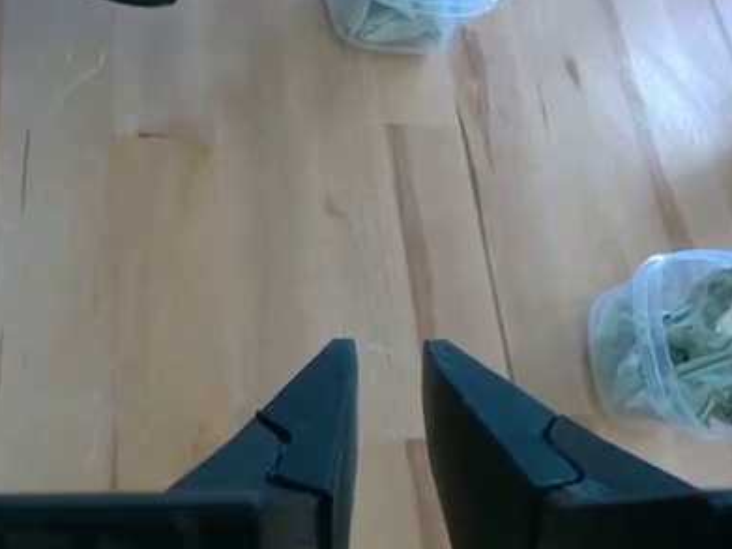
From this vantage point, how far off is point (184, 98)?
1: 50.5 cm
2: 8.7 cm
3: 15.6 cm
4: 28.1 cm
4: 28.1 cm
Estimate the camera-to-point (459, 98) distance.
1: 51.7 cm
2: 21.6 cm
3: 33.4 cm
3: 33.4 cm
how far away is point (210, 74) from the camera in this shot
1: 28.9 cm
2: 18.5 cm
1: 28.9 cm
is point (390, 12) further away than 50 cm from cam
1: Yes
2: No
2: No
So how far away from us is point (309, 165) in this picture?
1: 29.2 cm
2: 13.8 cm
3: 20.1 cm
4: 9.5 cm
1: 29.2 cm
